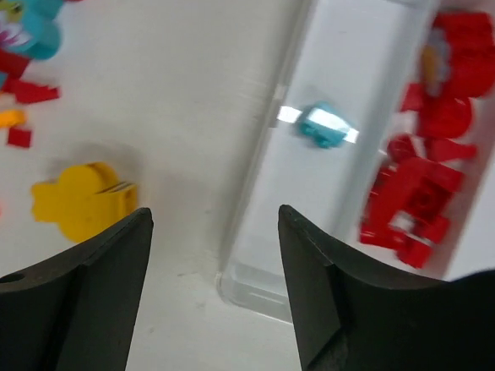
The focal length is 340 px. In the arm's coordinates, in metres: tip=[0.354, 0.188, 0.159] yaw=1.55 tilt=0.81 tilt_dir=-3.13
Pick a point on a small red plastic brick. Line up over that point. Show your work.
Small red plastic brick: pixel (19, 138)
Where the gripper would land: (226, 183)
Offset right in the picture: about -0.174 m
Offset up in the picture: about 0.040 m
Picture right, in the arm's axes = (cos(yaw), sin(yaw)) = (cos(1.55), sin(1.55)) = (0.021, 1.000)
Picture up, in the arm's axes = (-sin(yaw), cos(yaw)) = (-1.000, 0.021)
Move = offset right * picture right + offset up * picture up = -0.174 * (0.021, 1.000) + 0.040 * (-1.000, 0.021) = (-0.044, -0.173) m
Target = tip + move = (0.354, 0.188) + (-0.044, -0.173) = (0.310, 0.015) m
Distance to move = sqrt((-0.044)^2 + (-0.173)^2) = 0.179 m
Lined up already (within 0.02 m)? 0.179 >= 0.02, so no
